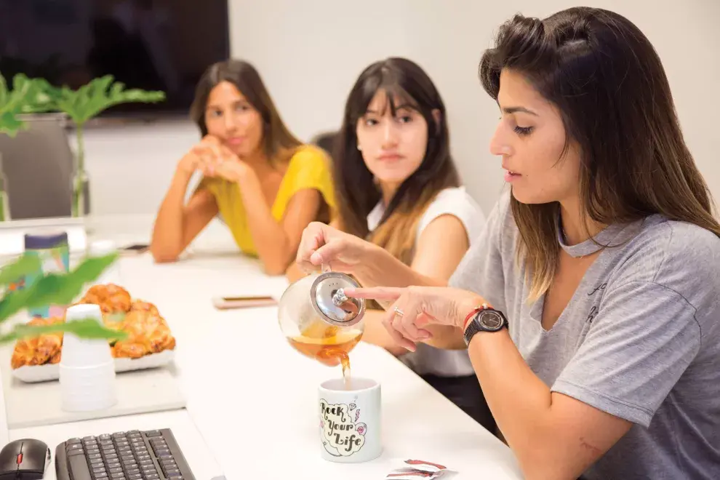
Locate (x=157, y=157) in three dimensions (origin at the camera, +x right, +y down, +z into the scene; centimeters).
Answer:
(-93, -38, 378)

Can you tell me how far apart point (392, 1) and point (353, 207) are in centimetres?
208

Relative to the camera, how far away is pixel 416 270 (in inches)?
70.0

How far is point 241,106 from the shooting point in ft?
8.50

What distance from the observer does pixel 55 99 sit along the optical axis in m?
2.84

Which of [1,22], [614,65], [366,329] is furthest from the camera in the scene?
[1,22]

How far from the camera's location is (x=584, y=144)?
1104 millimetres

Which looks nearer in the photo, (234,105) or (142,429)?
(142,429)

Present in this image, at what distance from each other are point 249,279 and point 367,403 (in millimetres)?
1286

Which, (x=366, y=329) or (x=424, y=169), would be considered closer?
(x=366, y=329)

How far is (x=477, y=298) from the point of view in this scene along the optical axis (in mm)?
1185

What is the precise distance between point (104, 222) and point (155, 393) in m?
2.13

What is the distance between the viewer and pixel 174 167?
150 inches

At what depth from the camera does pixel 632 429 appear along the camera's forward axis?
1.15 metres

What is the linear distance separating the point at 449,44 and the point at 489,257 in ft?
6.88

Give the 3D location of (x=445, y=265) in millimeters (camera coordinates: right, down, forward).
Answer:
(187, 57, 1796)

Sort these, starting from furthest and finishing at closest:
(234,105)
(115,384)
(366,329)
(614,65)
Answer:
(234,105), (366,329), (115,384), (614,65)

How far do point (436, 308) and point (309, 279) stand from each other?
21 centimetres

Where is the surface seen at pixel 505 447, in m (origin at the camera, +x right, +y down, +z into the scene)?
(0.20, 0.28, 1.12)

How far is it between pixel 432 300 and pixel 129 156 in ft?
9.21

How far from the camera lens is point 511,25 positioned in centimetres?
116

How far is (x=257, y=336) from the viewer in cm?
169
